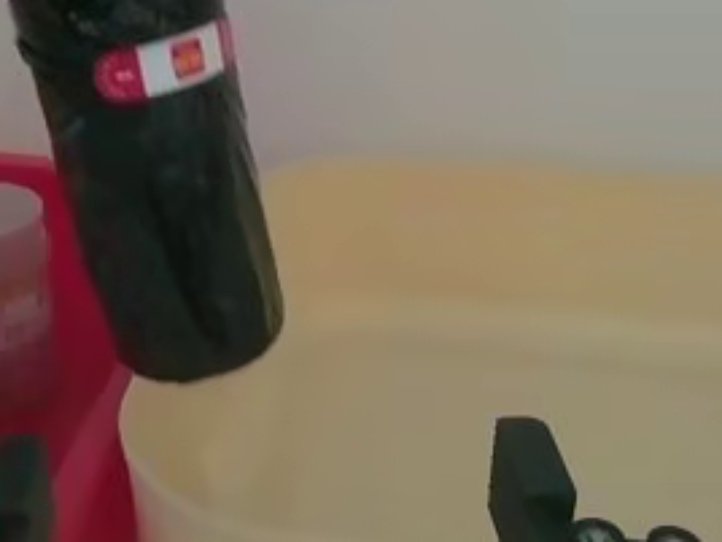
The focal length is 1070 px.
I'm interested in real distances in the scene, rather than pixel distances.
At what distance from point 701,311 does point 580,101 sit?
4.33 inches

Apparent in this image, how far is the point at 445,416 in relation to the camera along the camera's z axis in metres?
0.43

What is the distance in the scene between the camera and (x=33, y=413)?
0.41 metres

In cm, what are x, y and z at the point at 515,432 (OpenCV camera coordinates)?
(2.4, 2.5, 17.2)

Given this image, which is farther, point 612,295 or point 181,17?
point 612,295

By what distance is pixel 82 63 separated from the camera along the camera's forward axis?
0.690ft

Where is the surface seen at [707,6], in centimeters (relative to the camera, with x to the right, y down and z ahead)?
(15.3, -11.9, 49.2)

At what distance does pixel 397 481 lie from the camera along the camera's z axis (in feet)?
1.30

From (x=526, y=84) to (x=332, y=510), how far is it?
0.23 metres

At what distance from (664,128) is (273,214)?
193 millimetres

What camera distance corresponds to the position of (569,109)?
1.692 feet

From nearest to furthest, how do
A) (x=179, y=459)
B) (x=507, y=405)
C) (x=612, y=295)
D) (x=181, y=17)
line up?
(x=181, y=17)
(x=179, y=459)
(x=507, y=405)
(x=612, y=295)

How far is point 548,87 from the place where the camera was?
20.14 inches

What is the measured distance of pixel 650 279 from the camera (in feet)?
1.60

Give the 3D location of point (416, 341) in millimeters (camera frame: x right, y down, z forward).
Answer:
(23, 31, 483)

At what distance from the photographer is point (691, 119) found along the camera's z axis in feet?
1.69

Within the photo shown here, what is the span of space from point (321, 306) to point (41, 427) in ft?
0.46

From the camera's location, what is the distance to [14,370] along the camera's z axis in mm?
400

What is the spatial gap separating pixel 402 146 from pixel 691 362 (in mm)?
163

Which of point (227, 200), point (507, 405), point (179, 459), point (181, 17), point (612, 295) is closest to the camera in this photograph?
point (181, 17)

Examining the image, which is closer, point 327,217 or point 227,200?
point 227,200

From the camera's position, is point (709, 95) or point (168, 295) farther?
point (709, 95)

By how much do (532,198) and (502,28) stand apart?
3.31 inches
